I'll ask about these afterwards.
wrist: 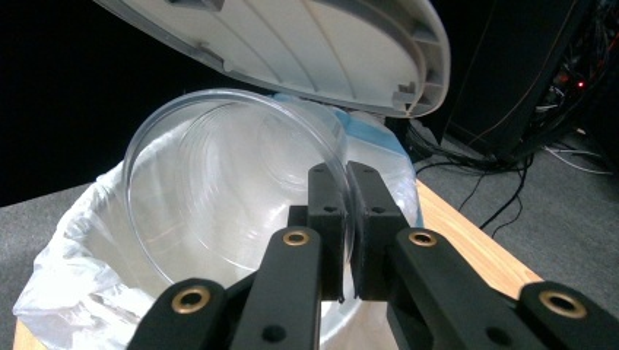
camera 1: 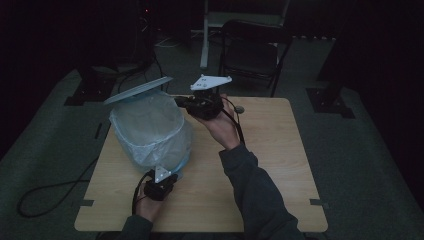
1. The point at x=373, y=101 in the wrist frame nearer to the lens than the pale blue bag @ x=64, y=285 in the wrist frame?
No
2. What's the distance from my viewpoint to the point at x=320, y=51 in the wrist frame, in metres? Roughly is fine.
Approx. 0.18 m
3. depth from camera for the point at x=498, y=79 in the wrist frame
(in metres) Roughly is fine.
Approx. 1.29 m
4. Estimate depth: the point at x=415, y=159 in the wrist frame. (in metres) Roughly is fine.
Approx. 1.59 m
